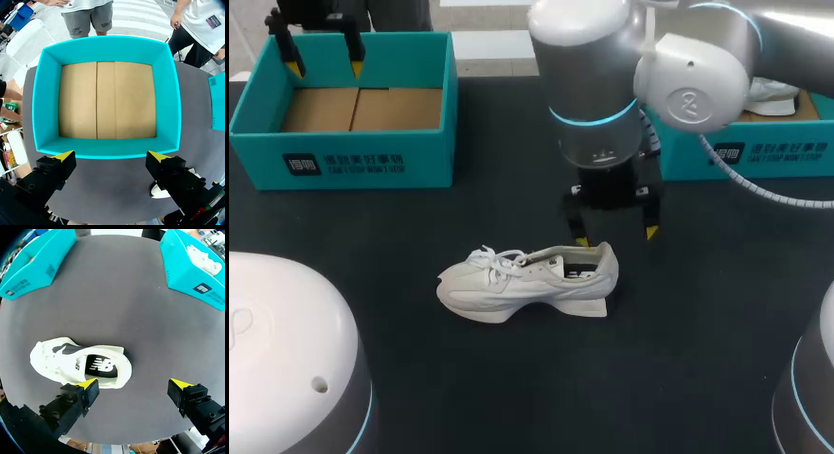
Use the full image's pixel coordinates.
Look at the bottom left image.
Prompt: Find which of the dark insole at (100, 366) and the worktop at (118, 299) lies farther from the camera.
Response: worktop

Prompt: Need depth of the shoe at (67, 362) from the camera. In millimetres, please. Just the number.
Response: 195

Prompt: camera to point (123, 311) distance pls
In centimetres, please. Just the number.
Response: 25.8

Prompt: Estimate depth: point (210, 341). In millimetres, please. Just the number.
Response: 247

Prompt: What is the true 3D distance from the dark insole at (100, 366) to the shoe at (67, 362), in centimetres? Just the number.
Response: 7.8

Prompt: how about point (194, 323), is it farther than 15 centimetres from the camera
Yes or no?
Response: Yes

